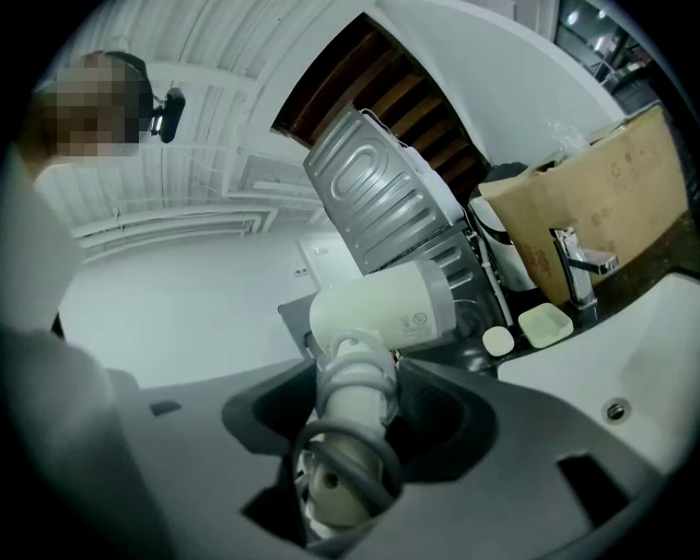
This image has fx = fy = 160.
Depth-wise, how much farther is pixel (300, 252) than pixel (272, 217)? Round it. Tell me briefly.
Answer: Roughly 0.5 metres farther from the camera.
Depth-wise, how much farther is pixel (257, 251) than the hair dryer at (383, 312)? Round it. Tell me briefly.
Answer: Roughly 1.9 metres farther from the camera.
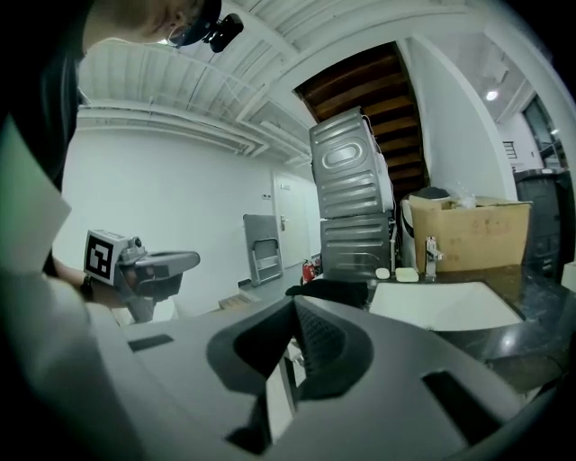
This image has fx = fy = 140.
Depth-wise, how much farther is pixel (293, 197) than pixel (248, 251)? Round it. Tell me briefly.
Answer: Roughly 1.2 metres farther from the camera.
